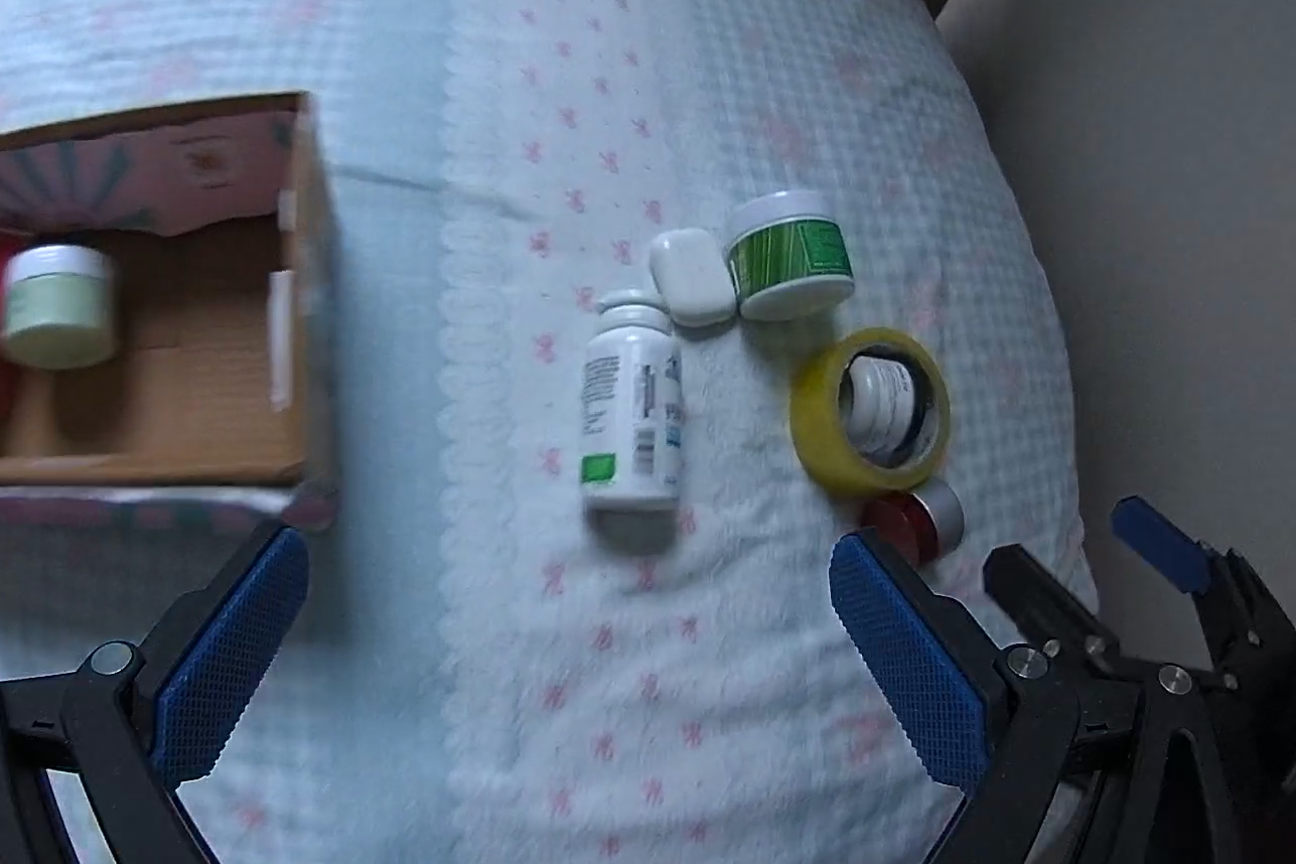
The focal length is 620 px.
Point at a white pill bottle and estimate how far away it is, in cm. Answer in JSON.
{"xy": [630, 447], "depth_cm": 27.4}
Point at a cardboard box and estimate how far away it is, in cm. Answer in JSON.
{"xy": [205, 201], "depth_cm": 27.9}
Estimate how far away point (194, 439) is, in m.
0.271
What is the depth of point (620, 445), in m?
0.275
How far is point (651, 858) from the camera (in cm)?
24.3
